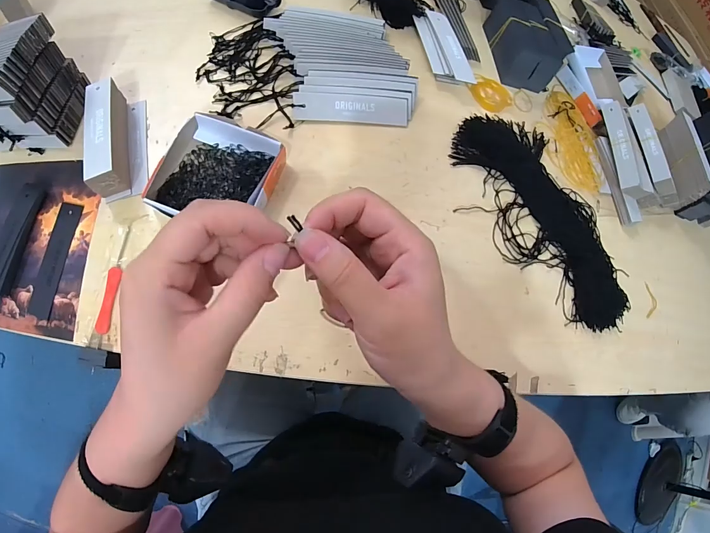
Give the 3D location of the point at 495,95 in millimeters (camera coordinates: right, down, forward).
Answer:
(191, -225, 456)

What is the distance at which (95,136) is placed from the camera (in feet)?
0.976

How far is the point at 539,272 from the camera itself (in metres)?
0.405

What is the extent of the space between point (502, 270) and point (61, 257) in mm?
459

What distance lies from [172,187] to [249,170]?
7.8cm

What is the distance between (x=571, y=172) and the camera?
0.456 m

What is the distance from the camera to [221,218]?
0.522 ft

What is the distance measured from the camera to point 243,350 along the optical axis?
329 millimetres

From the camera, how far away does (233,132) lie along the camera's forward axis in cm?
36.5

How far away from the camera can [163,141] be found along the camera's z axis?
36.2cm

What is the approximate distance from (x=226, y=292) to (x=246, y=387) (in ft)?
1.136

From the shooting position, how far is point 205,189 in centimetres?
35.4

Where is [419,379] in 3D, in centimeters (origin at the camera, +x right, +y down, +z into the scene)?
(3.5, 5.8, 19.6)

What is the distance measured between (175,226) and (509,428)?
0.242 meters

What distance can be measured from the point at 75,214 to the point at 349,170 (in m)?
0.292

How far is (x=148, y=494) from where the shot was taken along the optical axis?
197 mm

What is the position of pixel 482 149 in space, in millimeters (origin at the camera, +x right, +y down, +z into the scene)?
(152, -137, 425)

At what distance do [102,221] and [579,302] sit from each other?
53.2 centimetres
